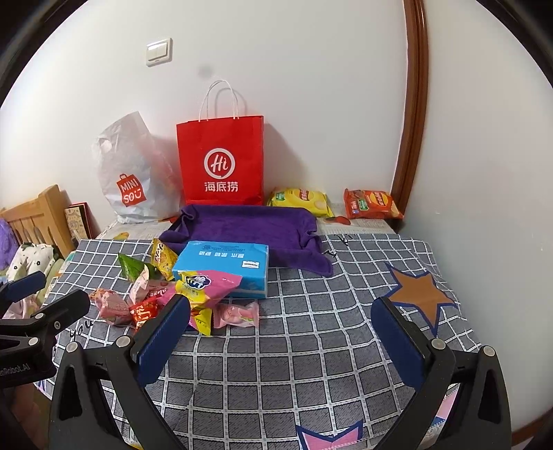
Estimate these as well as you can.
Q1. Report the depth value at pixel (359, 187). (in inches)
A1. 27.4

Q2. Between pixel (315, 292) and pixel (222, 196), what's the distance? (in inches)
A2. 14.3

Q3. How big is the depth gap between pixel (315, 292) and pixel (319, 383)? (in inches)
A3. 5.9

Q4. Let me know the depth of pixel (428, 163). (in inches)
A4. 20.4

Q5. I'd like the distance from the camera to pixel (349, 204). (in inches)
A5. 24.9

